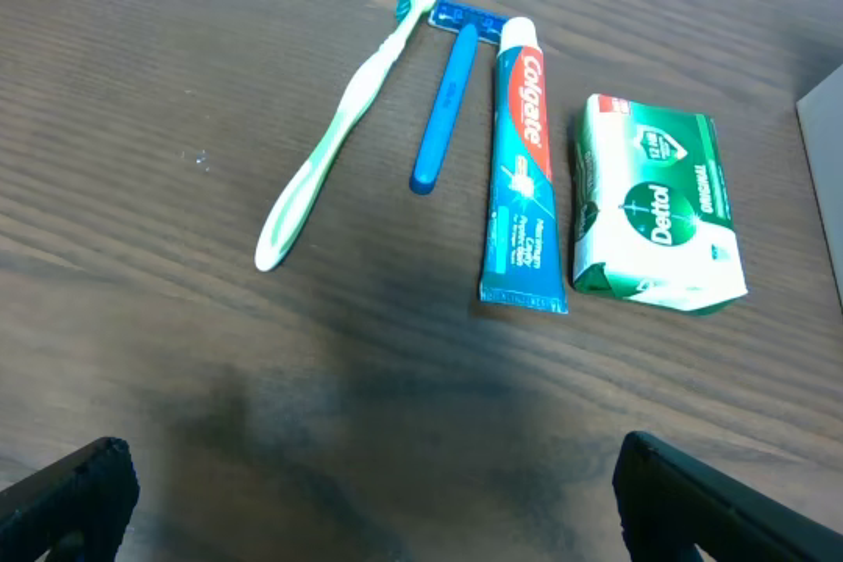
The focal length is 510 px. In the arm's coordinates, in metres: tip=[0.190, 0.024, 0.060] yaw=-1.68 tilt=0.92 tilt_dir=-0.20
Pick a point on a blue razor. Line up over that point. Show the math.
Blue razor: at (486, 25)
Where the gripper would land: (332, 490)
Offset right in the picture: about 0.068 m
Offset up in the picture: about 0.213 m
Picture right, in the arm's axes = (cos(yaw), sin(yaw)) = (cos(-1.68), sin(-1.68)) = (-0.109, -0.994)
Picture up, in the arm's axes = (-sin(yaw), cos(yaw)) = (0.994, -0.109)
Move = offset right * picture right + offset up * picture up = 0.068 * (-0.109, -0.994) + 0.213 * (0.994, -0.109) = (0.204, -0.091) m
Target = tip + move = (0.190, 0.024) + (0.204, -0.091) = (0.394, -0.067) m
Distance to move = sqrt(0.204^2 + (-0.091)^2) = 0.223 m
Already lined up (within 0.02 m)? 0.223 >= 0.02, so no
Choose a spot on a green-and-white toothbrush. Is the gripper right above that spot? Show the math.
Green-and-white toothbrush: at (291, 209)
Where the gripper would land: (332, 490)
Offset right in the picture: about -0.020 m
Offset up in the picture: about 0.096 m
Picture right, in the arm's axes = (cos(yaw), sin(yaw)) = (cos(-1.68), sin(-1.68)) = (-0.109, -0.994)
Picture up, in the arm's axes = (-sin(yaw), cos(yaw)) = (0.994, -0.109)
Move = offset right * picture right + offset up * picture up = -0.020 * (-0.109, -0.994) + 0.096 * (0.994, -0.109) = (0.098, 0.009) m
Target = tip + move = (0.190, 0.024) + (0.098, 0.009) = (0.288, 0.033) m
Distance to move = sqrt(0.098^2 + 0.009^2) = 0.098 m
Lined up (within 0.02 m)? 0.098 >= 0.02, so no
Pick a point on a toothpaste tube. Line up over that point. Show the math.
Toothpaste tube: at (520, 280)
Where the gripper would land: (332, 490)
Offset right in the picture: about 0.066 m
Offset up in the picture: about 0.073 m
Picture right, in the arm's axes = (cos(yaw), sin(yaw)) = (cos(-1.68), sin(-1.68)) = (-0.109, -0.994)
Picture up, in the arm's axes = (-sin(yaw), cos(yaw)) = (0.994, -0.109)
Move = offset right * picture right + offset up * picture up = 0.066 * (-0.109, -0.994) + 0.073 * (0.994, -0.109) = (0.065, -0.074) m
Target = tip + move = (0.190, 0.024) + (0.065, -0.074) = (0.255, -0.050) m
Distance to move = sqrt(0.065^2 + (-0.074)^2) = 0.098 m
Already lined up (within 0.02 m)? 0.098 >= 0.02, so no
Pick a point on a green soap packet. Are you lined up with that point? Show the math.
Green soap packet: at (656, 239)
Where the gripper would land: (332, 490)
Offset right in the picture: about 0.113 m
Offset up in the picture: about 0.084 m
Picture right, in the arm's axes = (cos(yaw), sin(yaw)) = (cos(-1.68), sin(-1.68)) = (-0.109, -0.994)
Picture up, in the arm's axes = (-sin(yaw), cos(yaw)) = (0.994, -0.109)
Move = offset right * picture right + offset up * picture up = 0.113 * (-0.109, -0.994) + 0.084 * (0.994, -0.109) = (0.071, -0.121) m
Target = tip + move = (0.190, 0.024) + (0.071, -0.121) = (0.261, -0.097) m
Distance to move = sqrt(0.071^2 + (-0.121)^2) = 0.140 m
Lined up (within 0.02 m)? 0.140 >= 0.02, so no
